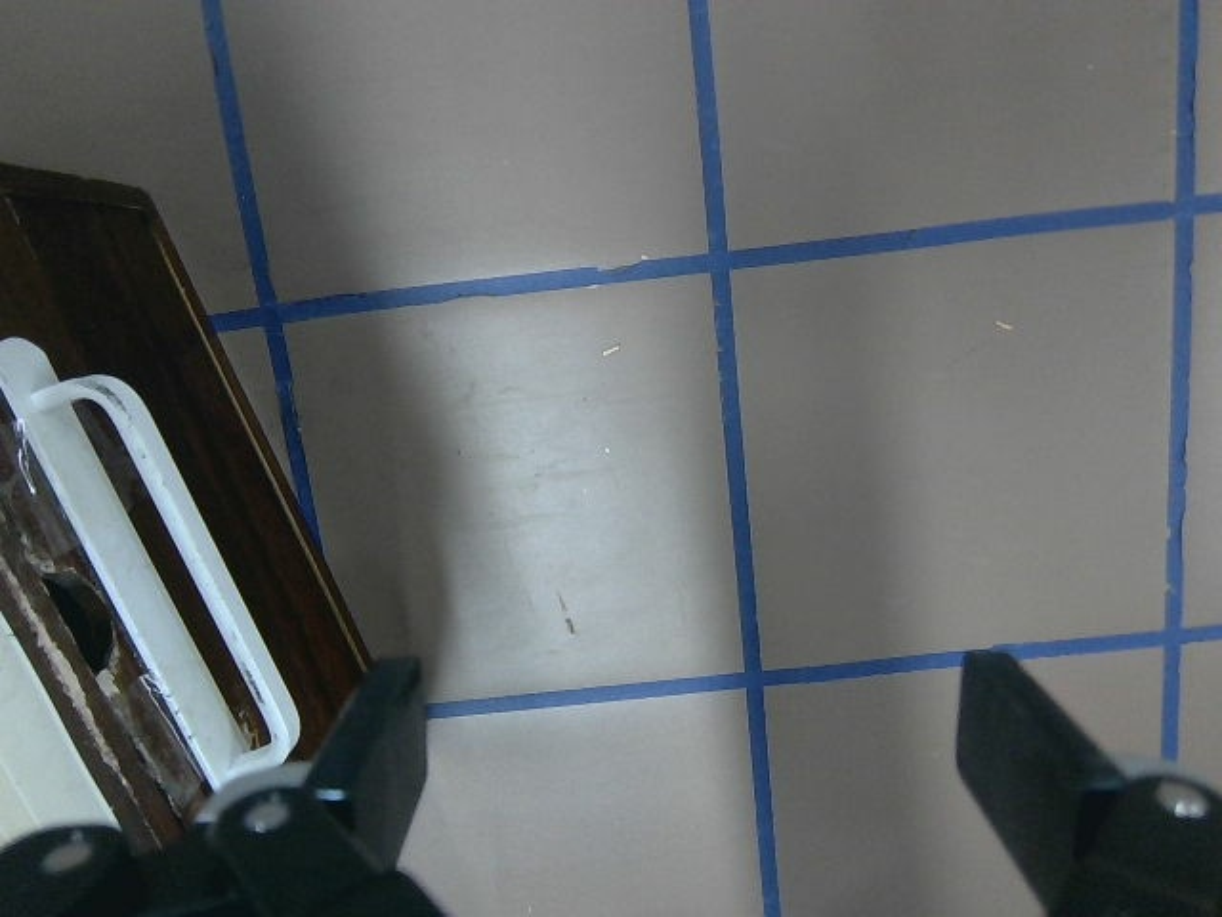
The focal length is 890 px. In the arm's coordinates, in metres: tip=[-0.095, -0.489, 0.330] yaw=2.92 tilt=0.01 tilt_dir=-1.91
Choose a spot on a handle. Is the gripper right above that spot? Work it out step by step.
Handle: pixel (41, 400)
Where the gripper would land: (660, 412)
Offset right in the image ≈ -0.219 m
Offset up in the image ≈ 0.032 m
Image right, in the arm's axes = (cos(yaw), sin(yaw)) = (cos(2.92), sin(2.92)) = (-0.976, 0.220)
Image up, in the arm's axes = (-sin(yaw), cos(yaw)) = (-0.220, -0.976)
Move = offset right × image right + offset up × image up = -0.219 × (-0.976, 0.220) + 0.032 × (-0.220, -0.976) = (0.207, -0.079) m
New position = tip + move = (-0.095, -0.489) + (0.207, -0.079) = (0.112, -0.568) m
Distance to move = √(0.207² + (-0.079)²) = 0.222 m
Lined up (within 0.02 m)? 0.222 ≥ 0.02, so no
